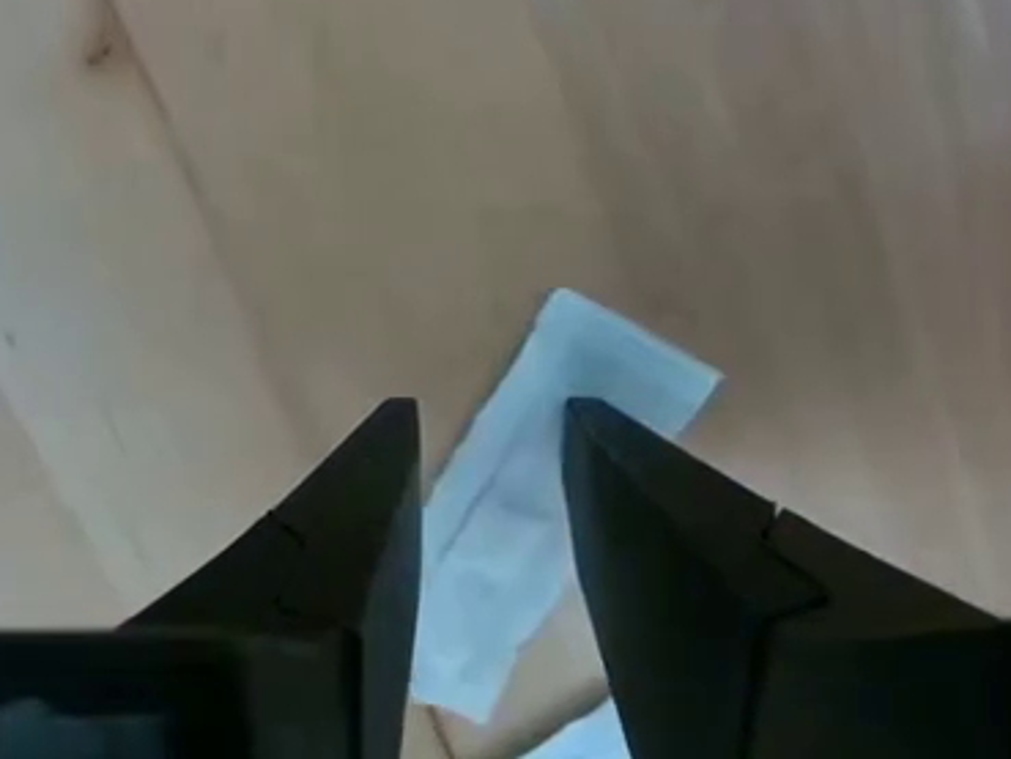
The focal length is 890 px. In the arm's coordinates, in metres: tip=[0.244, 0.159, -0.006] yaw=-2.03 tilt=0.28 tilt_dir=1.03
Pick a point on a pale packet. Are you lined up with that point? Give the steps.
Pale packet: at (521, 500)
Where the gripper would land: (517, 447)
Offset right in the image: about 0.000 m
Offset up in the image: about -0.008 m
Image right, in the arm's axes = (cos(yaw), sin(yaw)) = (cos(-2.03), sin(-2.03)) = (-0.443, -0.896)
Image up, in the arm's axes = (-sin(yaw), cos(yaw)) = (0.896, -0.443)
Move = offset right * image right + offset up * image up = 0.000 * (-0.443, -0.896) + (-0.008) * (0.896, -0.443) = (-0.007, 0.004) m
New position = tip + move = (0.244, 0.159) + (-0.007, 0.004) = (0.237, 0.163) m
Distance to move = sqrt((-0.007)^2 + 0.004^2) = 0.008 m
Lined up (within 0.02 m)? 0.008 < 0.02, so yes
